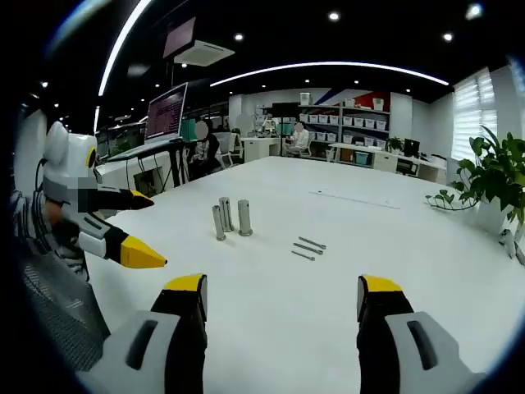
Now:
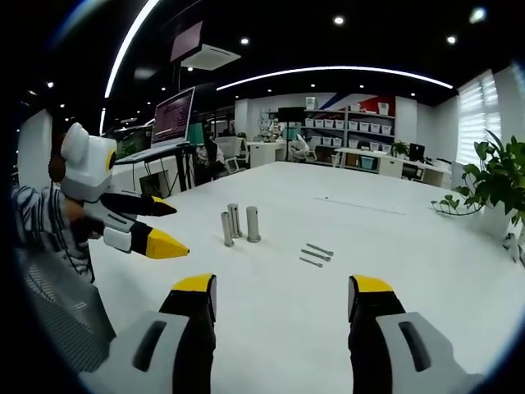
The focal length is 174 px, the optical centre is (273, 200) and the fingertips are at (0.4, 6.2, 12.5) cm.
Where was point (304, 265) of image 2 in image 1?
[297, 259]
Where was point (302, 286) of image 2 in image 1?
[295, 279]
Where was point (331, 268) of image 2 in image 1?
[325, 262]
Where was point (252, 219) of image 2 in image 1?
[243, 213]
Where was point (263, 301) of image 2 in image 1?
[256, 296]
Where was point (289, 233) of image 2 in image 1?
[283, 227]
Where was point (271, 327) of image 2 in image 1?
[264, 323]
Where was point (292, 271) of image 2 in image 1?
[285, 265]
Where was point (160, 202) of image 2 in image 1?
[139, 195]
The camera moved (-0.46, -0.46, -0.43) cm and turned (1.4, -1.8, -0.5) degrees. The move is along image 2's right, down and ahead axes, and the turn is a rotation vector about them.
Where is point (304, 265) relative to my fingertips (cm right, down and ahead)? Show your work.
Same point in image 1: (297, 259)
Lens distortion: small
Corrected for the turn = (297, 259) rotated by (-1.4, 1.8, 0.5) degrees = (302, 264)
Shift in x = 302 - 304 = -2 px, too small to triangulate
Depth ≈ 25.2 cm
Right of the camera ≈ 4.9 cm
Down from the camera ≈ 10.0 cm
Offset = (right, down, depth) - fingertips = (4.9, 10.0, 25.2) - (0.4, 6.2, 12.5) = (4.5, 3.8, 12.7) cm
Is that point where the fingertips would close? no
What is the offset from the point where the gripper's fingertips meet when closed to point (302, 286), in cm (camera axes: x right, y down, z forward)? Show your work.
Same point in image 1: (295, 279)
Lens distortion: small
Corrected for the turn = (295, 279) rotated by (-1.4, 1.8, 0.5) degrees = (300, 285)
Shift in x = 300 - 302 = -2 px, too small to triangulate
Depth ≈ 21.3 cm
Right of the camera ≈ 3.9 cm
Down from the camera ≈ 11.5 cm
Offset = (right, down, depth) - fingertips = (3.9, 11.5, 21.3) - (0.4, 6.2, 12.5) = (3.5, 5.3, 8.8) cm
Is that point where the fingertips would close? no
